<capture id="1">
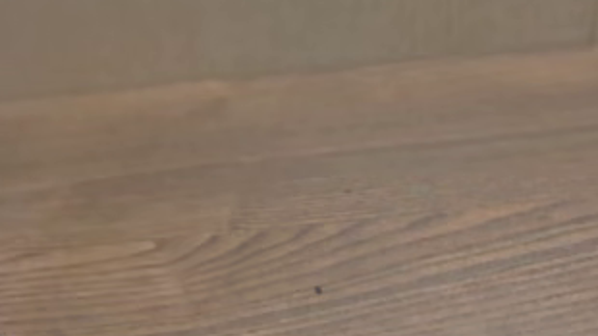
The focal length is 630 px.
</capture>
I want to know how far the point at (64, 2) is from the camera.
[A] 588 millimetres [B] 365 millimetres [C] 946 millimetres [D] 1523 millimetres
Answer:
A
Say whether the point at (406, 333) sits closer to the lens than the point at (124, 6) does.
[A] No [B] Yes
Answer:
B
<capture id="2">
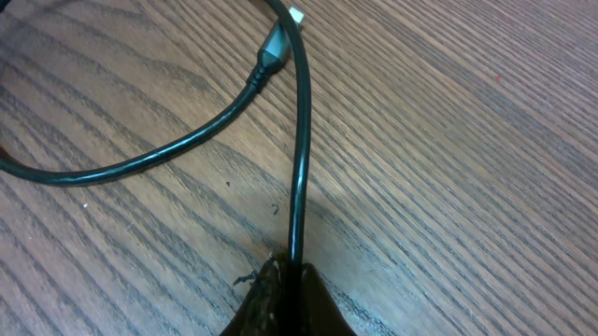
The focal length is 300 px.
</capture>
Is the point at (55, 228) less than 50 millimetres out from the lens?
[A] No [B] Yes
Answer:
A
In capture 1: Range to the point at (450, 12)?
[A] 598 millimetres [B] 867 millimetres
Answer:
A
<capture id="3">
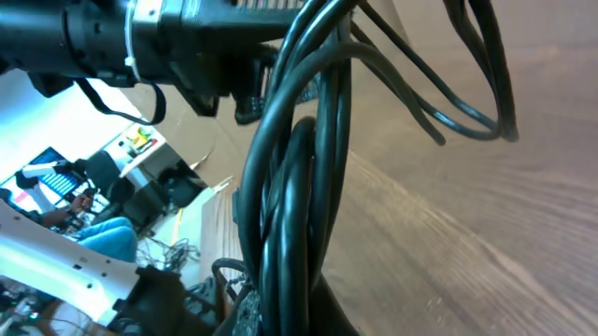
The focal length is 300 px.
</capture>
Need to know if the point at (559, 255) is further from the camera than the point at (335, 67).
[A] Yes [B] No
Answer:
A
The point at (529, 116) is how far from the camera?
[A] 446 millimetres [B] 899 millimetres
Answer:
A
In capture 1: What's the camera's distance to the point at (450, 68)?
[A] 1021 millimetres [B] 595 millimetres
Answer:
B
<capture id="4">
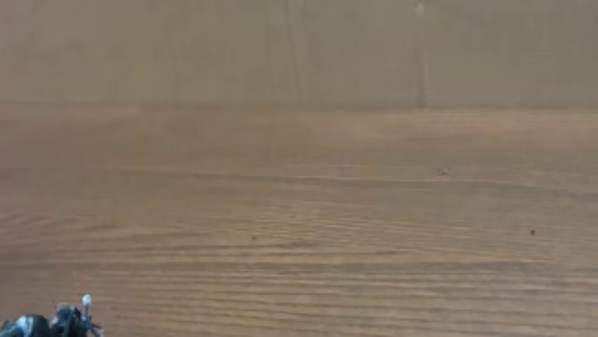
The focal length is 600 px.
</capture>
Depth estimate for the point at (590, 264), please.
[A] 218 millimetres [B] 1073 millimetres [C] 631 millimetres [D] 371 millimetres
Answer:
D
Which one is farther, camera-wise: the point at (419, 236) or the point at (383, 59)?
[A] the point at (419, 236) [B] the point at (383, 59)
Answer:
B
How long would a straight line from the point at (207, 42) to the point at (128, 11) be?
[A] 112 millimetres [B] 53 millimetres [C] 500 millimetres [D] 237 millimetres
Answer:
A
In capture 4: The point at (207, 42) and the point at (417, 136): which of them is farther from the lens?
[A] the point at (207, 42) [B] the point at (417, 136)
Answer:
A
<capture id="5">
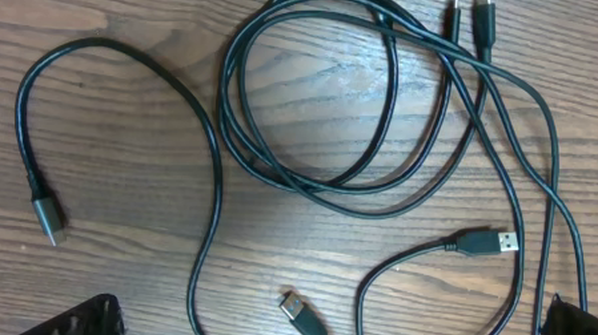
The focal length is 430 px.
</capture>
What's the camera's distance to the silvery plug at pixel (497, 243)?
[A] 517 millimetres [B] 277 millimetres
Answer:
B
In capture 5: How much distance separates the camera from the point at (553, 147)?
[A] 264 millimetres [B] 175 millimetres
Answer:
A
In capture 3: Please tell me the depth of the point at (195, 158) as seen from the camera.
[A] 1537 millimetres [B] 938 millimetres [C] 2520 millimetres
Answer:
B
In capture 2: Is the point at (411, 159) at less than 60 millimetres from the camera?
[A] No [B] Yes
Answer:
A
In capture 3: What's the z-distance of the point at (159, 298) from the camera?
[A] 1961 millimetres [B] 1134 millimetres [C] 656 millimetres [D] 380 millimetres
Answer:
D
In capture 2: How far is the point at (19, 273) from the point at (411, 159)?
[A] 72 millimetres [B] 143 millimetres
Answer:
B
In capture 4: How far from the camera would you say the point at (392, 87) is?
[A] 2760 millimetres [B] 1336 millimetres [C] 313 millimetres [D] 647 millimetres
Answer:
D
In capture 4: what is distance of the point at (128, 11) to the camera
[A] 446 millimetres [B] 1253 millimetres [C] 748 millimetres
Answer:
C
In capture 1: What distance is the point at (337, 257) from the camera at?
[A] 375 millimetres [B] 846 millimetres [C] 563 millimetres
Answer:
A
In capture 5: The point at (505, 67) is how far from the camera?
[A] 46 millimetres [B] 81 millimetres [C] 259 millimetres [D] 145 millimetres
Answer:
C
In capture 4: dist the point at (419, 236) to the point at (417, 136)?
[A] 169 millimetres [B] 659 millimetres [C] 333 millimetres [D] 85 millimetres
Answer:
A
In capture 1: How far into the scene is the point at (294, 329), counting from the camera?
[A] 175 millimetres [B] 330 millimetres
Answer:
B
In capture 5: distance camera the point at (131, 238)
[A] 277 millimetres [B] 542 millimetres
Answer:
A
